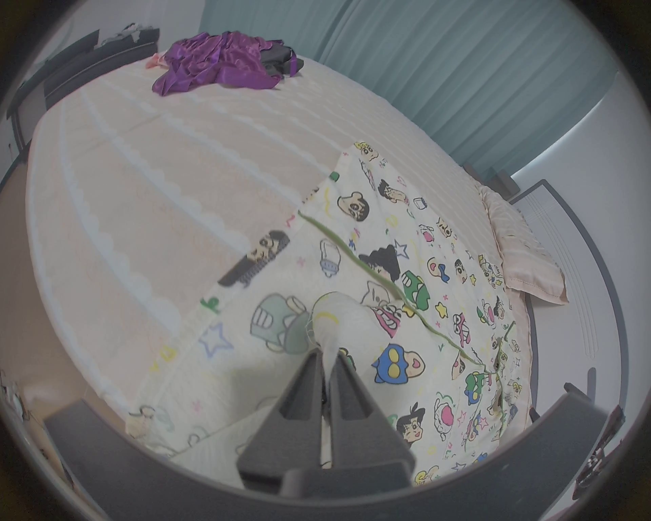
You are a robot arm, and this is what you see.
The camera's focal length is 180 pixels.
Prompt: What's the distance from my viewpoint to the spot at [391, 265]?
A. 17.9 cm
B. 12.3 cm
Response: A

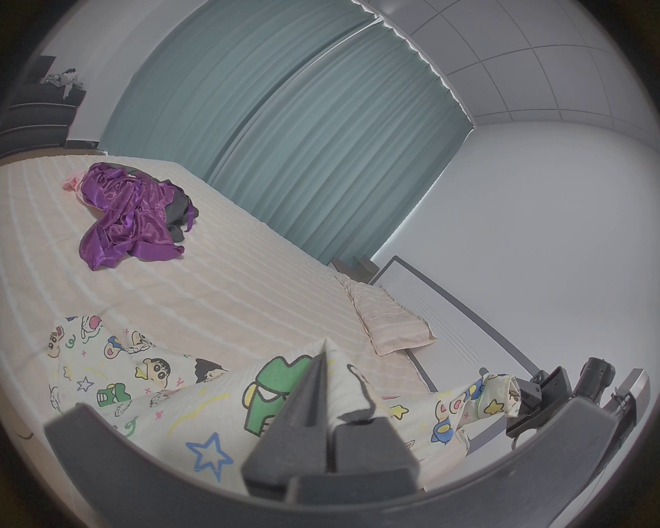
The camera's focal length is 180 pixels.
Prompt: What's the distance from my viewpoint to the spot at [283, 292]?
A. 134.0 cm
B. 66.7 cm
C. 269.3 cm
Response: B

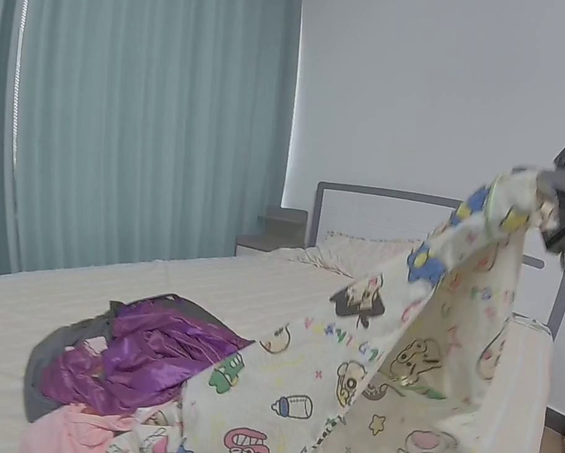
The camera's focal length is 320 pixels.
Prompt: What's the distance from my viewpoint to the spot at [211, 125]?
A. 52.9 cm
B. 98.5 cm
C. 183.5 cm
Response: C

